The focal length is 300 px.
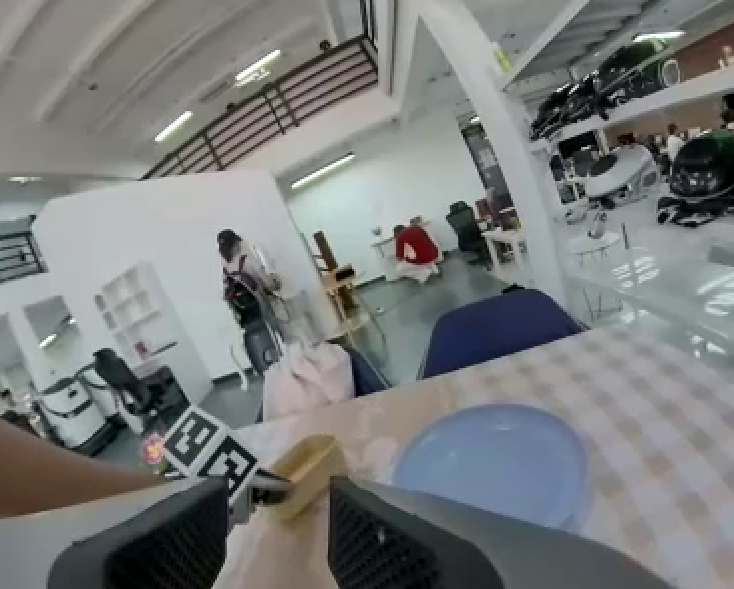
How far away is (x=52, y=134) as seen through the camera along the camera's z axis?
12.606 feet

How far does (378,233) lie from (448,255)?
1302 millimetres

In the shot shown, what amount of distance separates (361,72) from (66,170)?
597.1cm

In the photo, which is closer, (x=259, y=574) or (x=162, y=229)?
(x=259, y=574)

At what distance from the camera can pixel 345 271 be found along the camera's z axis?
2858 millimetres

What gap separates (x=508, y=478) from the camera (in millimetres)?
356

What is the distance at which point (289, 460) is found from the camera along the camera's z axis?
18.93 inches

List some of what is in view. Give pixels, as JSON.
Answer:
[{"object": "container", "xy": [309, 466]}]

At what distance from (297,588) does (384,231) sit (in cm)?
540.1

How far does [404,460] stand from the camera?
1.374 feet

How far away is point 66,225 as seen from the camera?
2.87 meters

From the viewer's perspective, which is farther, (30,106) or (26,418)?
(30,106)

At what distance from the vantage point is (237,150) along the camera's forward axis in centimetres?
430.8

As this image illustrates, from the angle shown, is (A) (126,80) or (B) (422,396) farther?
(A) (126,80)

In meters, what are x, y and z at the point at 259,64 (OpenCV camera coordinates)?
(-2.101, -5.451, 5.961)

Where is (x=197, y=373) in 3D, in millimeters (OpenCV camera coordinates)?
(-2075, 972, 3255)

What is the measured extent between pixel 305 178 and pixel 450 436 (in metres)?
5.39

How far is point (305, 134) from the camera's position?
13.741ft
